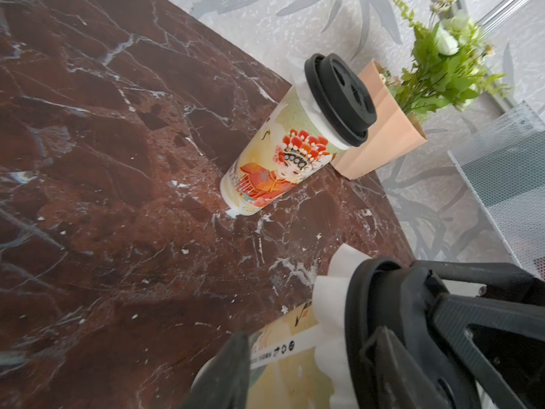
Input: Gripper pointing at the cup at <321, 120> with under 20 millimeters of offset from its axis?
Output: no
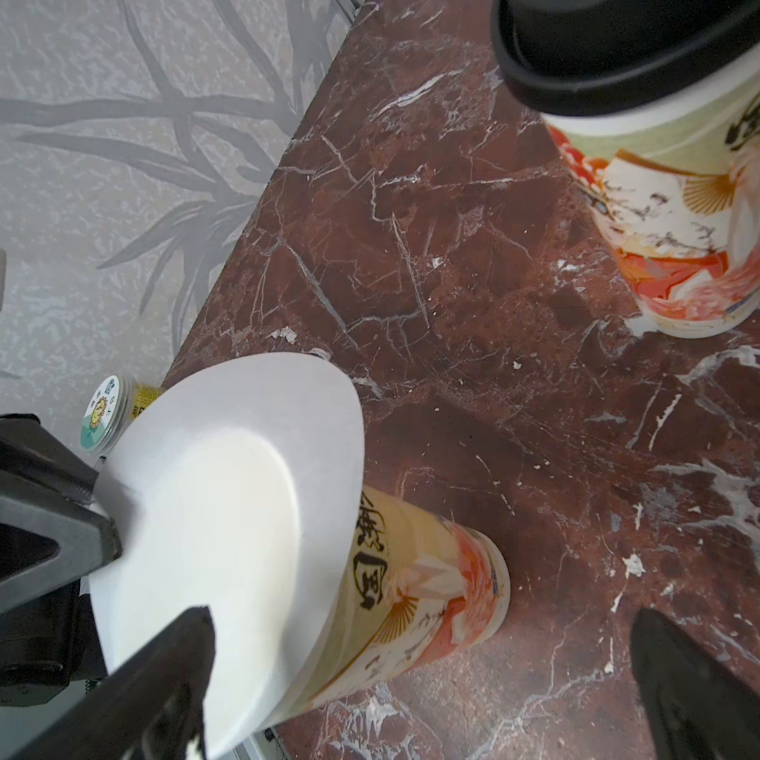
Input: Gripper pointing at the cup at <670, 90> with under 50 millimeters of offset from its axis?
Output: no
